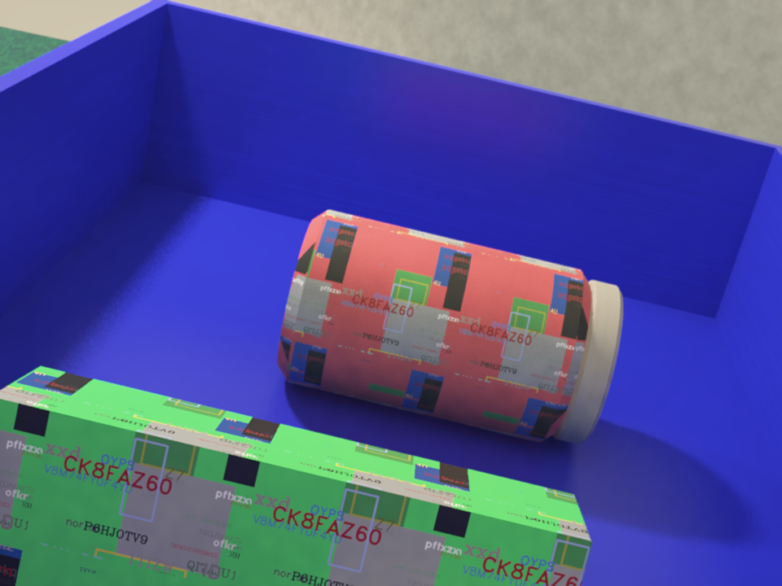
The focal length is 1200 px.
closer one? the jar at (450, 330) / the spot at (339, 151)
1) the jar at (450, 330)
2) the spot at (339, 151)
1) the jar at (450, 330)
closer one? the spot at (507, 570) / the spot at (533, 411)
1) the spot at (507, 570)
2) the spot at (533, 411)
1) the spot at (507, 570)
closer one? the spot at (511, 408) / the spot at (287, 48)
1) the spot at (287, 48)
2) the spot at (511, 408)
2) the spot at (511, 408)
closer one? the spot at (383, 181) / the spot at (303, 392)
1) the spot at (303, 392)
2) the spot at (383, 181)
1) the spot at (303, 392)
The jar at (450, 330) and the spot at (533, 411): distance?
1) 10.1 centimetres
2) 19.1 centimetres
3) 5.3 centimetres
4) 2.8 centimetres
3) 5.3 centimetres
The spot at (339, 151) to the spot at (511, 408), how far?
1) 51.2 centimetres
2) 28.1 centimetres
2) 28.1 centimetres
